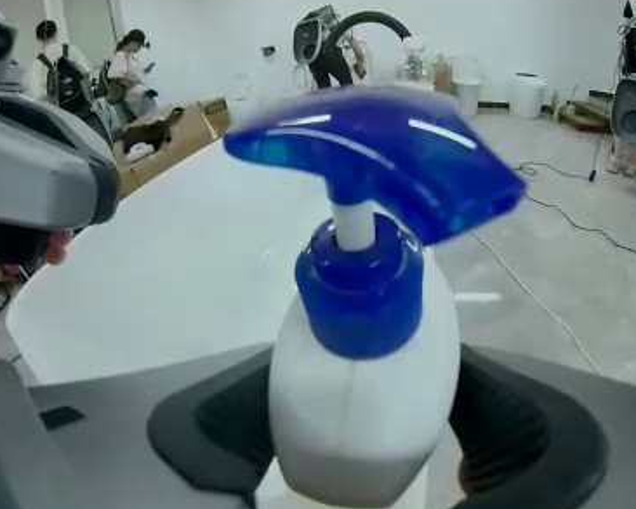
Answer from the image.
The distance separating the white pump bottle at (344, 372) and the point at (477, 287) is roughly 0.98 metres.
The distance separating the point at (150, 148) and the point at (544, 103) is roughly 4.20 metres.
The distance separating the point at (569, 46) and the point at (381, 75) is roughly 2.56 metres.
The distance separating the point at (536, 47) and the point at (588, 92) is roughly 1.01 metres.
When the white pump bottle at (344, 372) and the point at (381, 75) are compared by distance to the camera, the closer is the white pump bottle at (344, 372).
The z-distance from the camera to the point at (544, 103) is 2.22 metres.
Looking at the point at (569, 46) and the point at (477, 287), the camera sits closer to the point at (477, 287).
